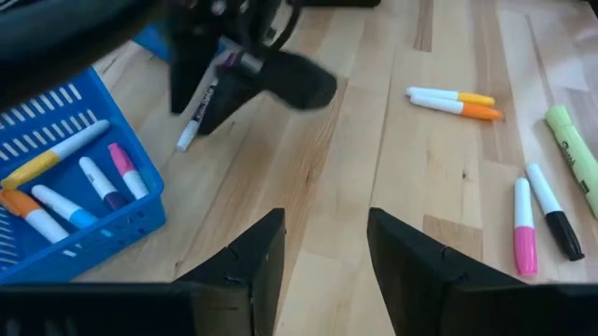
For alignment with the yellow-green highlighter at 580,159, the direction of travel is right.
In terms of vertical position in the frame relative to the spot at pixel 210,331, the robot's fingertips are further up.
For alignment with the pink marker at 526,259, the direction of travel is right.
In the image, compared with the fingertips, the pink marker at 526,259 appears lower.
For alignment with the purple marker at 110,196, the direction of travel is left.
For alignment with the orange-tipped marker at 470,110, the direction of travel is right.
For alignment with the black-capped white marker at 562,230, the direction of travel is right.
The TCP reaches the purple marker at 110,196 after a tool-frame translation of 15 cm to the left, 4 cm down and 11 cm forward.
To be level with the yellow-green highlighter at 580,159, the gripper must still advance 16 cm.
